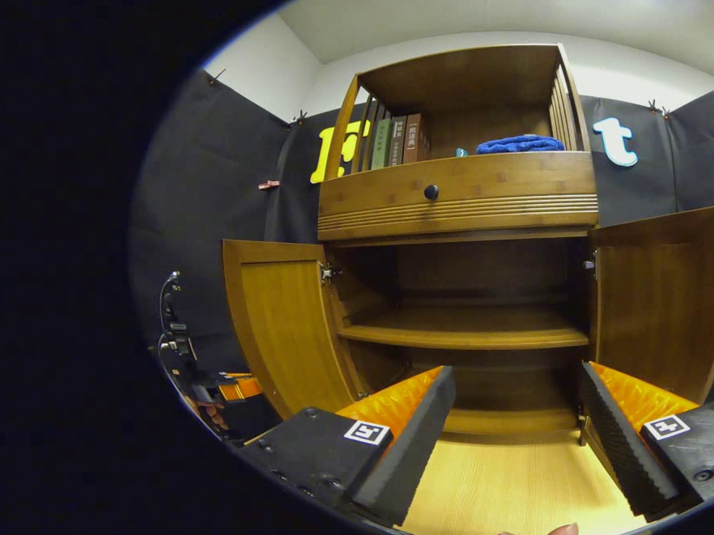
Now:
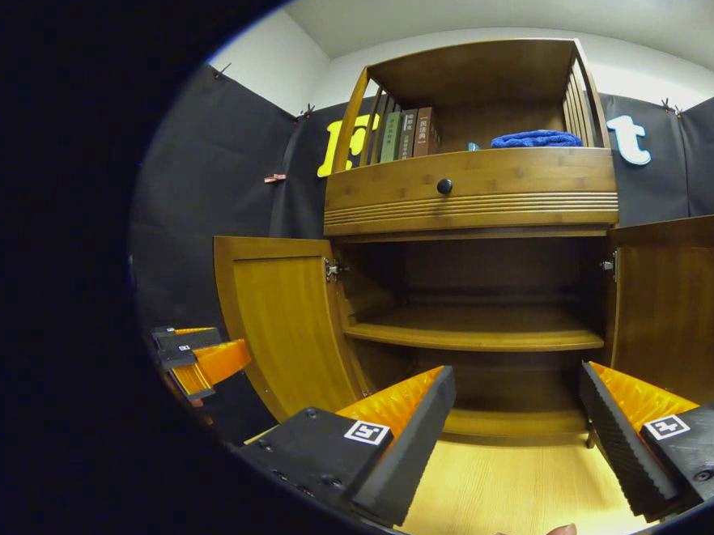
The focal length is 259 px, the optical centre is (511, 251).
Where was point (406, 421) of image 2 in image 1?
on the gripper
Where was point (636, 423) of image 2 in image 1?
on the gripper
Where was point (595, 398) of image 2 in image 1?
on the gripper
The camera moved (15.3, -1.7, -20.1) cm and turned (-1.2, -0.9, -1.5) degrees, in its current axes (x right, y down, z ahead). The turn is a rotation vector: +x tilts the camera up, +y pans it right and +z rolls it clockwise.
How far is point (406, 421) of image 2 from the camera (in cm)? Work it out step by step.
In image 1: it moves with the camera, so can't triangulate
Depth ~ 7.9 cm
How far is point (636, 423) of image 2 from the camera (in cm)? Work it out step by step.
In image 1: it moves with the camera, so can't triangulate
Depth ~ 7.0 cm
